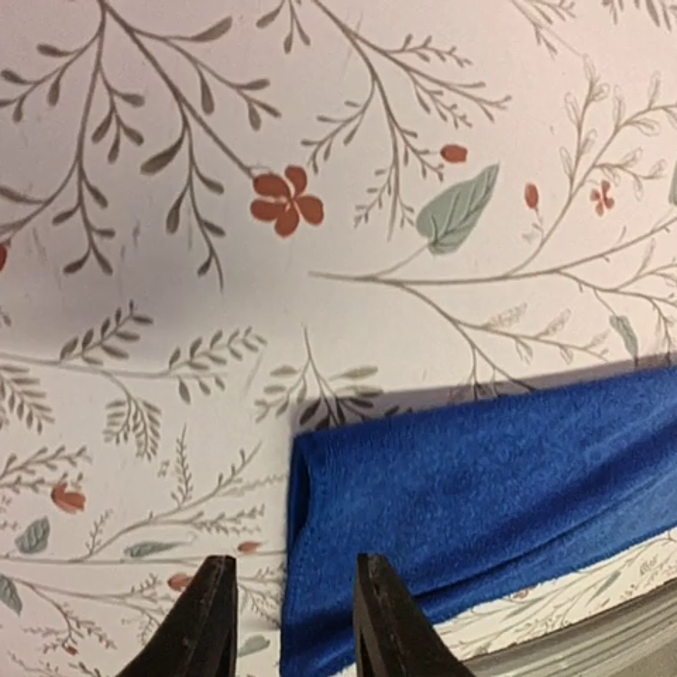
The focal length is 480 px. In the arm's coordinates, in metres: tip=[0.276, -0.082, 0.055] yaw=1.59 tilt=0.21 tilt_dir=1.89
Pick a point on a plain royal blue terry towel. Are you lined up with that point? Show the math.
Plain royal blue terry towel: pixel (488, 499)
Where the gripper would land: (259, 435)
Error right in the picture ≈ 0.089 m
Error up in the picture ≈ -0.045 m
Picture right, in the arm's axes = (cos(yaw), sin(yaw)) = (cos(1.59), sin(1.59)) = (-0.019, 1.000)
Picture up, in the arm's axes = (-sin(yaw), cos(yaw)) = (-1.000, -0.019)
Move = error right * picture right + error up * picture up = 0.089 * (-0.019, 1.000) + (-0.045) * (-1.000, -0.019) = (0.043, 0.090) m
Goal = tip + move = (0.276, -0.082) + (0.043, 0.090) = (0.319, 0.008) m
Distance to move = sqrt(0.043^2 + 0.090^2) = 0.100 m
Lined up (within 0.02 m)? 0.100 >= 0.02, so no
